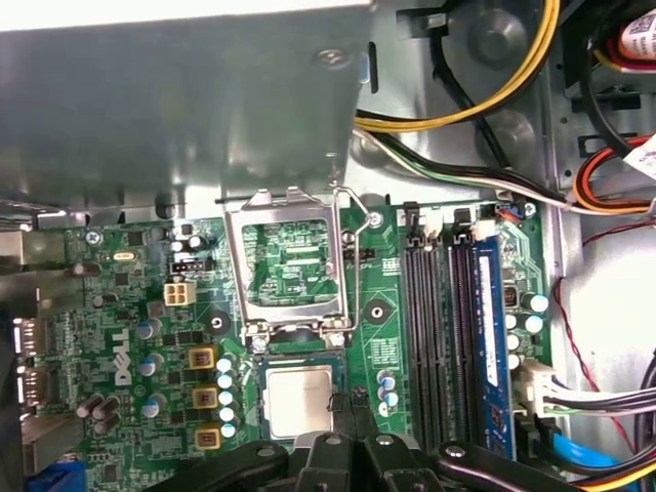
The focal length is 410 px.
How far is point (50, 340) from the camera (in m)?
0.189
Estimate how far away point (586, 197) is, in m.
0.169
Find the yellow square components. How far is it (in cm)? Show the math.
Location: (202, 397)
Edge pixels: (192, 398), (217, 398)
Size in the image = 217 - 192 = 25 px
Physical size ≈ 1.2 cm
Distance from the camera = focal length · physical size / size in the image = 410 · 1.2 / 25 = 19.7 cm
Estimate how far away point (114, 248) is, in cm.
19.1
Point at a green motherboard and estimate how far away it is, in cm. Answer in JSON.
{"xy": [385, 306], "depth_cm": 19.0}
